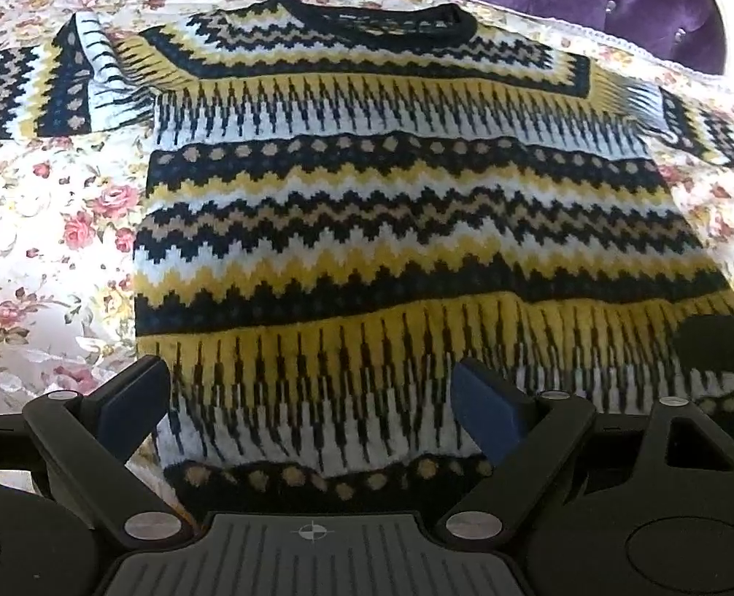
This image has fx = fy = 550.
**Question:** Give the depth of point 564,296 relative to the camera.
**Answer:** about 29 centimeters

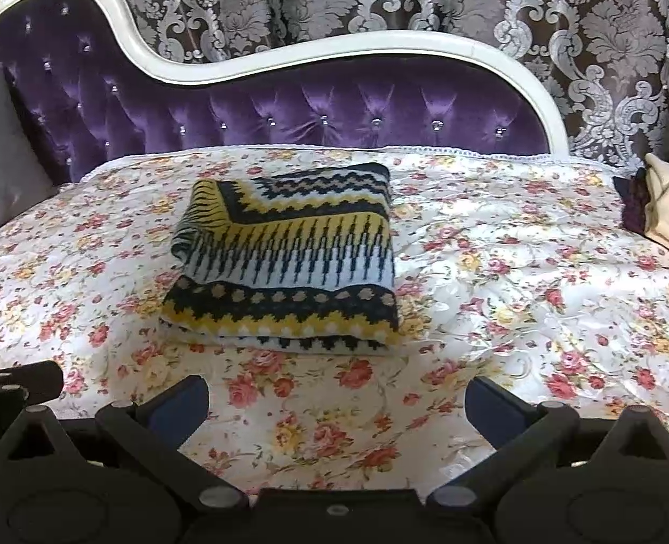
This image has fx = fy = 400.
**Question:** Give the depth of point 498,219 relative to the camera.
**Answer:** about 41 centimeters

